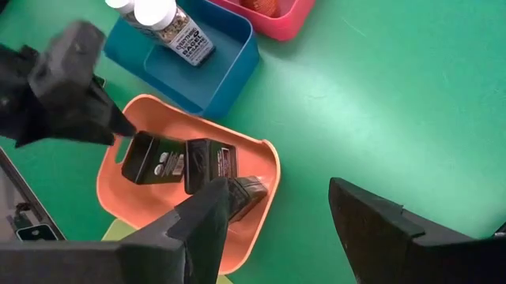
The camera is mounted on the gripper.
Assuming x increases rightward, does the cap at pixel x=155, y=11 have a larger x-coordinate than the image's centre pixel? Answer: no
Which half of the frame is the better place to drop a tool that must not touch the cap at pixel x=155, y=11, left or right? Answer: right
